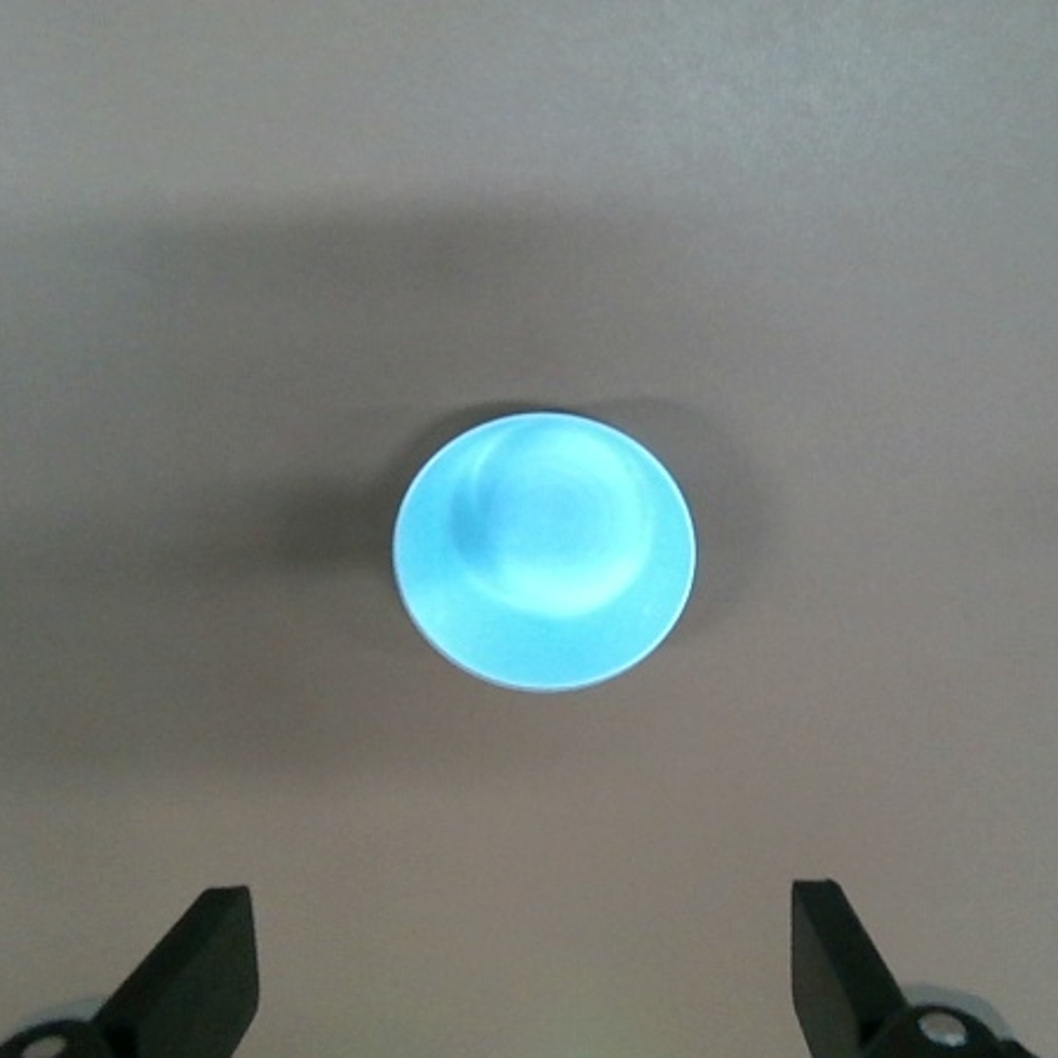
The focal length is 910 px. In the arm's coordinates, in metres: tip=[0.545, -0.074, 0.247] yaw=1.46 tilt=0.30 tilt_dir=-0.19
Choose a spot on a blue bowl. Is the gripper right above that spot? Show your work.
Blue bowl: pixel (544, 530)
Going straight down, the gripper lands at: (564, 478)
Error right in the picture ≈ -0.009 m
Error up in the picture ≈ -0.023 m
Picture right, in the arm's axes = (cos(yaw), sin(yaw)) = (cos(1.46), sin(1.46)) = (0.111, 0.994)
Picture up, in the arm's axes = (-sin(yaw), cos(yaw)) = (-0.994, 0.111)
Move = error right × picture right + error up × picture up = -0.009 × (0.111, 0.994) + (-0.023) × (-0.994, 0.111) = (0.022, -0.011) m
New position = tip + move = (0.545, -0.074) + (0.022, -0.011) = (0.567, -0.085) m
Distance to move = √(0.022² + (-0.011)²) = 0.025 m
Lined up (within 0.02 m)? 0.025 ≥ 0.02, so no
